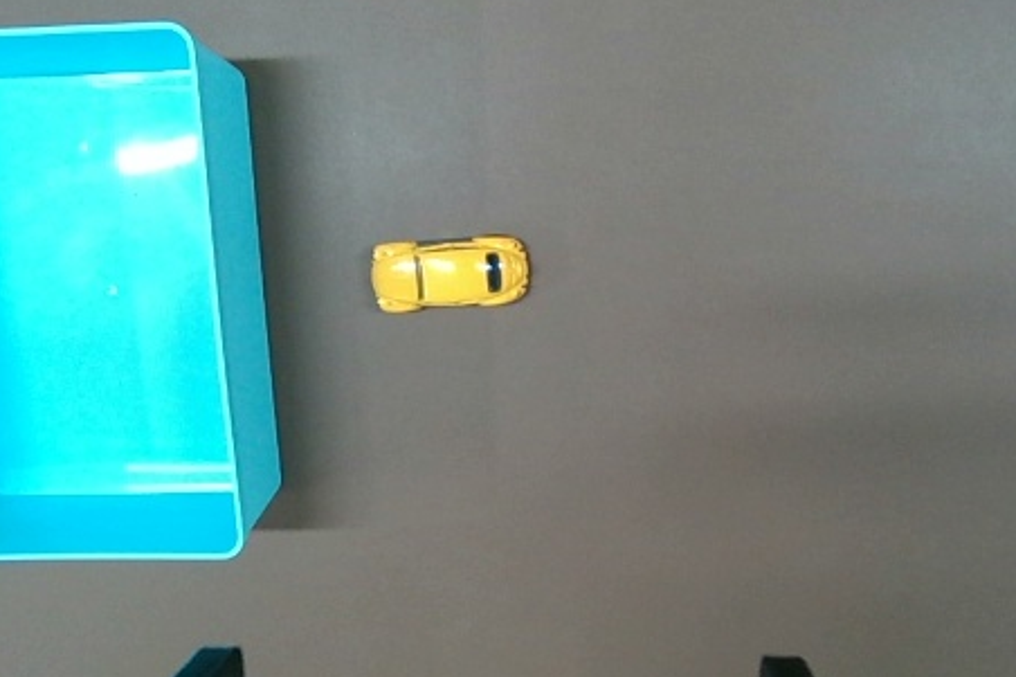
Width-wise, the car seen at x=450, y=277 comes in at 4.3 centimetres.
The span of the car seen at x=450, y=277 along its longest direction is 10.6 centimetres.
The bin seen at x=248, y=277 and the car seen at x=450, y=277 are 13.6 centimetres apart.
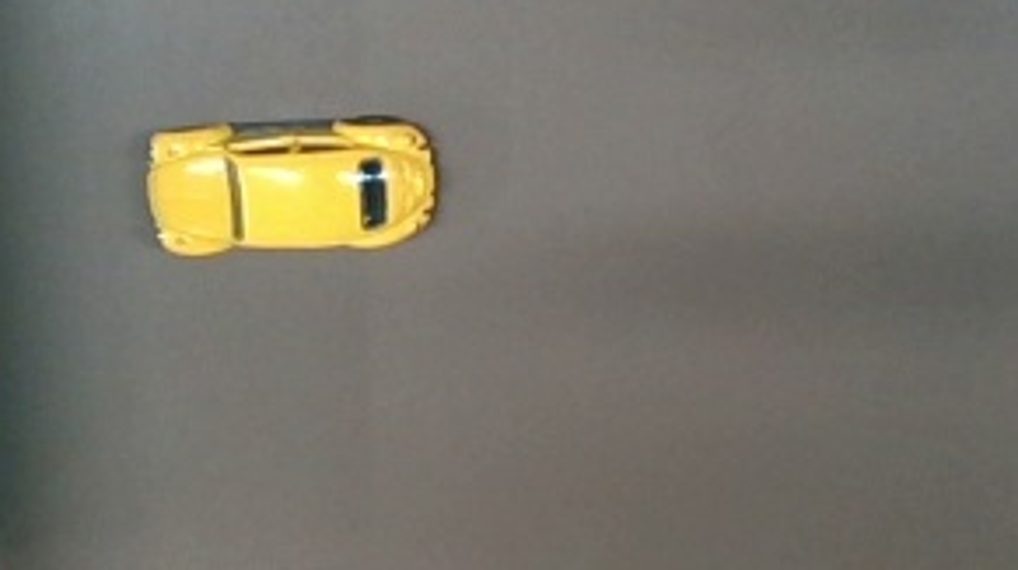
Width-wise, the small rounded yellow beetle car seen at x=292, y=190 comes in at 4.4 centimetres.
The span of the small rounded yellow beetle car seen at x=292, y=190 along its longest direction is 10.5 centimetres.
